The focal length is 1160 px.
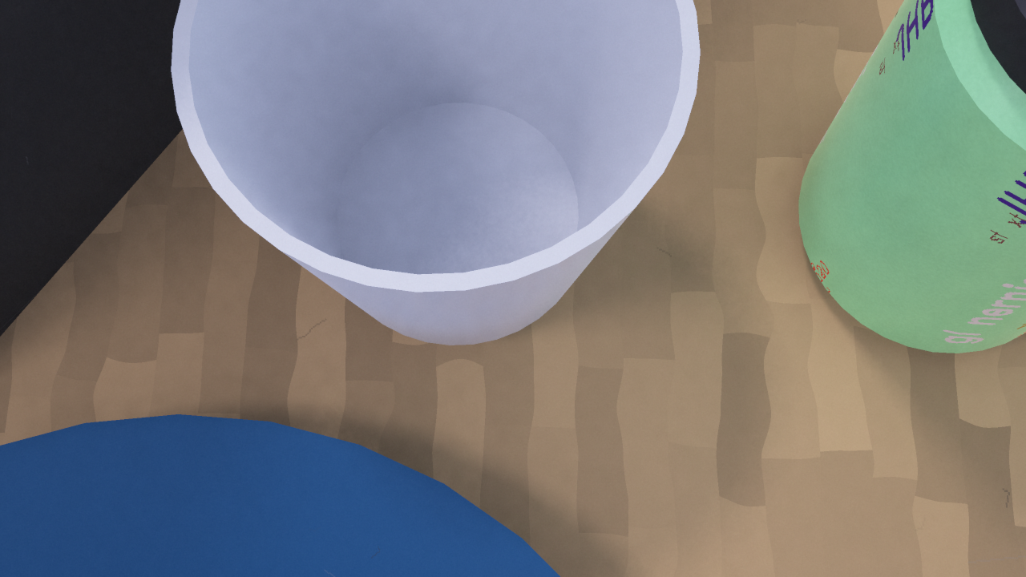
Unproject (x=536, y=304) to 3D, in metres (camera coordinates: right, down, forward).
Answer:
(0.005, 0.003, 0.234)

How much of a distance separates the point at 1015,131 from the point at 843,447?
104mm

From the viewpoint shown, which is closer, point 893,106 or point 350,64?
point 893,106

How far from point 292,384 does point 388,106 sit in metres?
0.070

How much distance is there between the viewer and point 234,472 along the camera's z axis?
0.241 m

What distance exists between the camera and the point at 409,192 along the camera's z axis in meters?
0.277

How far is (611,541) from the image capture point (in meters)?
0.256

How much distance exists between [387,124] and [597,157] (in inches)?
2.23

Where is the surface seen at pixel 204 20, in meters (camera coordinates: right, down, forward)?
(-0.054, -0.047, 0.205)

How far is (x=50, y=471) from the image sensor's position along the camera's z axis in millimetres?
239

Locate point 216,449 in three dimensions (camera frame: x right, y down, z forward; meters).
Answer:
(-0.061, 0.033, 0.240)

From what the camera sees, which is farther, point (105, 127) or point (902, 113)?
point (105, 127)

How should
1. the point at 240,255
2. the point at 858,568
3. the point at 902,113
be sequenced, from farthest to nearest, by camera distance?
the point at 240,255, the point at 858,568, the point at 902,113

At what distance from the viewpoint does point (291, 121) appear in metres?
0.246

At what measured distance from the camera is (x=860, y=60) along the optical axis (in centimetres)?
29.3

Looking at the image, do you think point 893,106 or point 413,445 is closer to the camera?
point 893,106

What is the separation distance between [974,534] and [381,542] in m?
0.131

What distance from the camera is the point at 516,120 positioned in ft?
0.929

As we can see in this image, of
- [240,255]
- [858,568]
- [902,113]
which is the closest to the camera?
[902,113]

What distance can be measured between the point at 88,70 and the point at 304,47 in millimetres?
45

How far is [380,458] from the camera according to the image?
0.780 ft

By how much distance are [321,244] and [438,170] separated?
0.042m

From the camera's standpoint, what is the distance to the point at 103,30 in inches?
9.32
